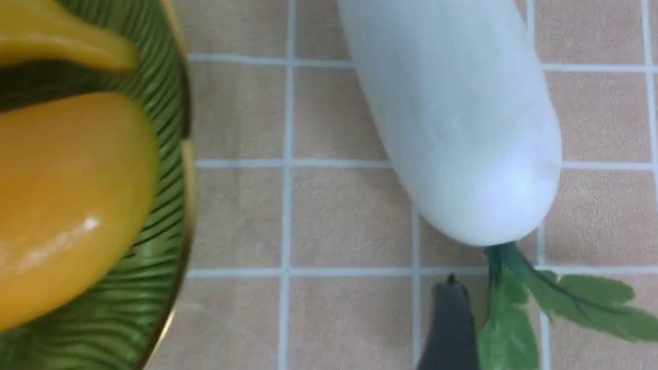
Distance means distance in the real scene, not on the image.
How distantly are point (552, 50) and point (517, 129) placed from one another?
96 millimetres

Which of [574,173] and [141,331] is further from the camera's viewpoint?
[574,173]

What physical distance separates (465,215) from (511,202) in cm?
1.4

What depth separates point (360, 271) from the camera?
23.9 cm

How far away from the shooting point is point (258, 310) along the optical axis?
0.235 m

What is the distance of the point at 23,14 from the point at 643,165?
0.770 feet

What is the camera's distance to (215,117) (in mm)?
248

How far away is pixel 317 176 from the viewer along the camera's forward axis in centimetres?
24.5

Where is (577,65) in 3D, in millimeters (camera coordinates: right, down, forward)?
(103, -50, 258)

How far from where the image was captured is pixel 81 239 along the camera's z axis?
18.4 cm

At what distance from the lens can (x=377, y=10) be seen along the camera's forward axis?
19.5 centimetres

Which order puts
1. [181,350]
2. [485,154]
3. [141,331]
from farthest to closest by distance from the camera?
[181,350] → [141,331] → [485,154]

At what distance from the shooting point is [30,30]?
209 mm

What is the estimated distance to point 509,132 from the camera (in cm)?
17.9

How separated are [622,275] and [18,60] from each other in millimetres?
233

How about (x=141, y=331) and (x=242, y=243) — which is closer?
(x=141, y=331)

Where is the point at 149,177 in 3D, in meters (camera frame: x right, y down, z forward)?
(-0.057, -0.003, 0.203)

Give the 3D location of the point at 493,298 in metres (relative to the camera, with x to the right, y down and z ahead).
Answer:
(0.061, 0.042, 0.234)

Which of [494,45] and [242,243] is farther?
[242,243]

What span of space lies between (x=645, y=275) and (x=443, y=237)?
0.264 ft

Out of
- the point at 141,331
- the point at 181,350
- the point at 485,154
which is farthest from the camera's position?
the point at 181,350

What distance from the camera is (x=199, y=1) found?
0.256 meters

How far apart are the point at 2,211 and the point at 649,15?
0.253 m
